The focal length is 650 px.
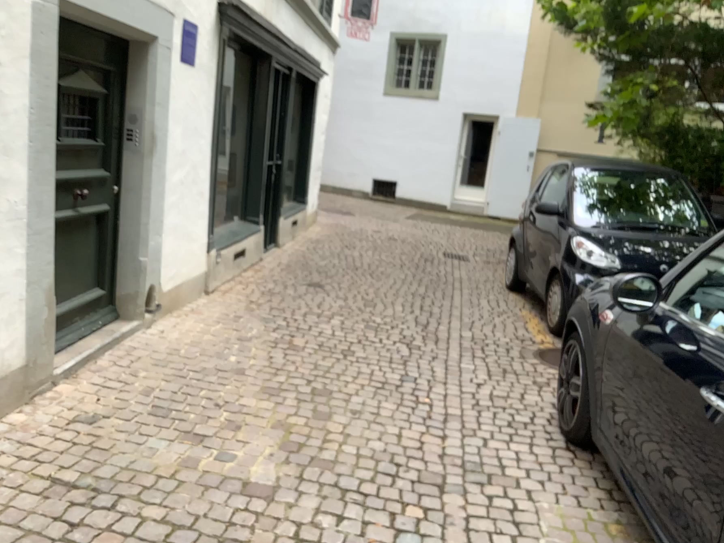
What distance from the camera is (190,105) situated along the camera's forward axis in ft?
15.9

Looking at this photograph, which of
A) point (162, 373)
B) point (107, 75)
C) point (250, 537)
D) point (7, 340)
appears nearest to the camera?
point (250, 537)

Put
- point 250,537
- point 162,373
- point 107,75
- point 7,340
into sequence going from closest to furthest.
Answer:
1. point 250,537
2. point 7,340
3. point 162,373
4. point 107,75

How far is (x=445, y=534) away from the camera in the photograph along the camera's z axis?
8.21 feet

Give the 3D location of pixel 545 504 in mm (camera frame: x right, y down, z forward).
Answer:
(787, 997, 2795)

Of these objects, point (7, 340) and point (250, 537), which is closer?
point (250, 537)

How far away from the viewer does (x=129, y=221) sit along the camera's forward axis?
423cm

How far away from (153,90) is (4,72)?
64.3 inches

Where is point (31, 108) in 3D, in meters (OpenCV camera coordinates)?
(-1.46, -0.72, 2.86)

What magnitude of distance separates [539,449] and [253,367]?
171 centimetres

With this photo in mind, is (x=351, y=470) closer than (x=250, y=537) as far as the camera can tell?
No

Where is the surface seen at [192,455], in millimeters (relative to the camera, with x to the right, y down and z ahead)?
(-732, 798, 2804)

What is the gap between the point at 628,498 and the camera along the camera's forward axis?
2.89 meters

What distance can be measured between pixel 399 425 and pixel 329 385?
0.58m

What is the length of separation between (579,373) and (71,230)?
114 inches

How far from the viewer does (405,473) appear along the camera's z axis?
2934mm

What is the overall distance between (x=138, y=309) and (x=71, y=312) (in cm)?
71

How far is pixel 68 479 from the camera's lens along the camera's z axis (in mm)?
2481

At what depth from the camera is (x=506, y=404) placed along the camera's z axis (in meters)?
3.91

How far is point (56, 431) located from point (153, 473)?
1.79 ft

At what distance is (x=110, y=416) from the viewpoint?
3036 mm

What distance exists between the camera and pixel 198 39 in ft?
15.6
